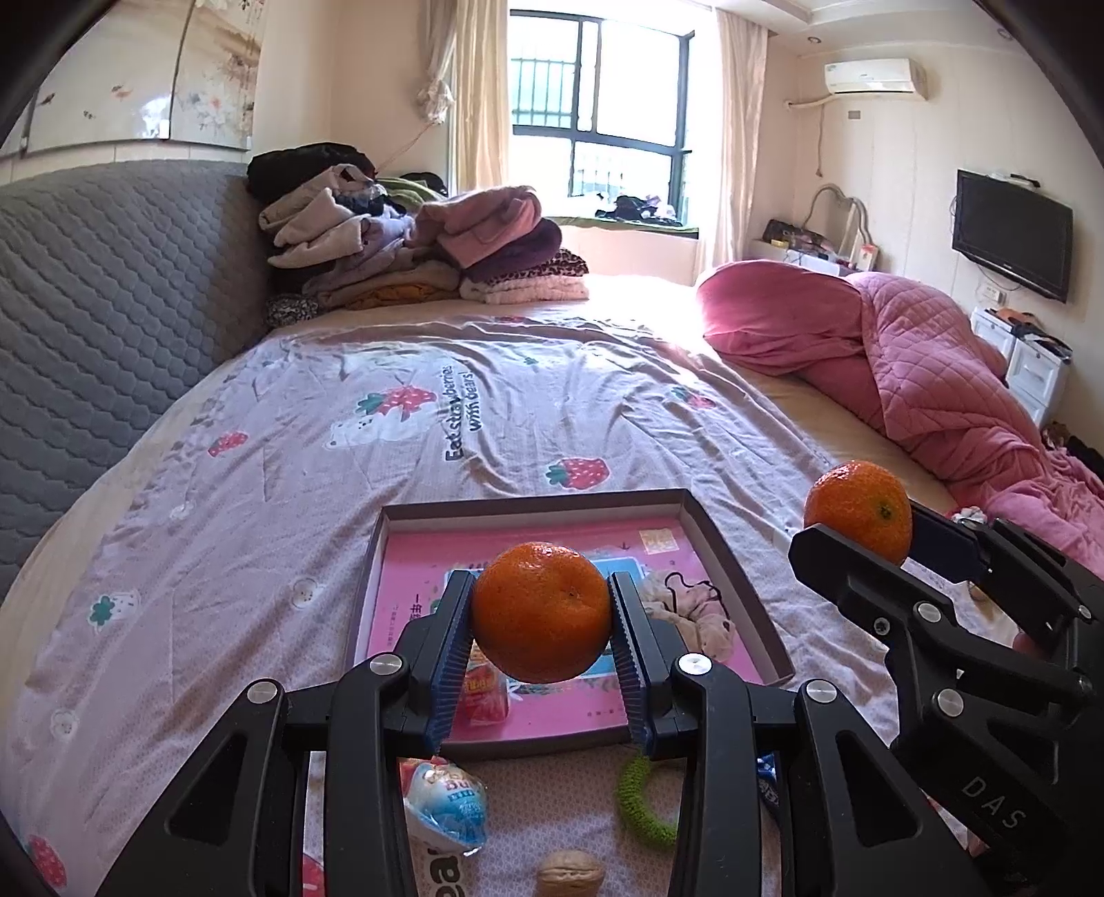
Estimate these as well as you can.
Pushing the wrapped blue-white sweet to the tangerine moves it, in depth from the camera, closer
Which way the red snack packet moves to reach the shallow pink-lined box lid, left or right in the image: right.
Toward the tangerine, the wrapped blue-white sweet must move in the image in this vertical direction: up.
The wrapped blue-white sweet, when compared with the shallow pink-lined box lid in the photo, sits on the left.
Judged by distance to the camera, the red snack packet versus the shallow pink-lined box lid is closer.
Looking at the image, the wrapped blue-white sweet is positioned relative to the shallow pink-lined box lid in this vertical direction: down.
